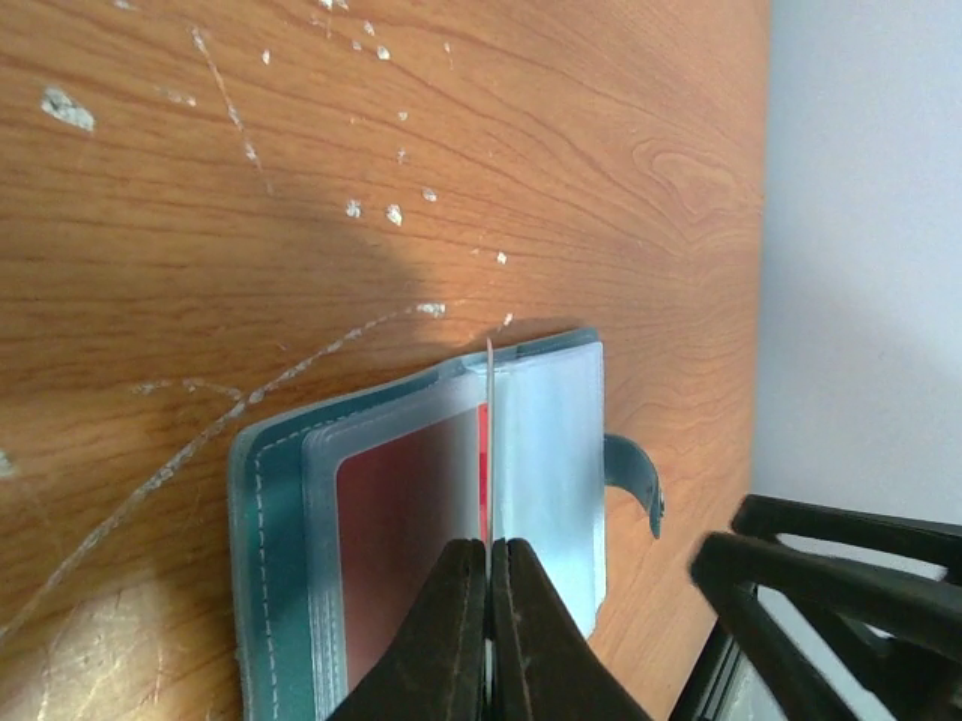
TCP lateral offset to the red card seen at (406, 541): Left by 0.016 m
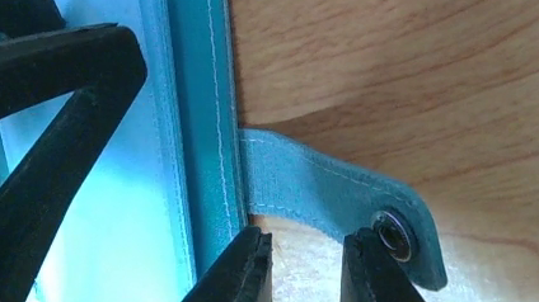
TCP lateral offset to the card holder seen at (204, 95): Left by 0.026 m
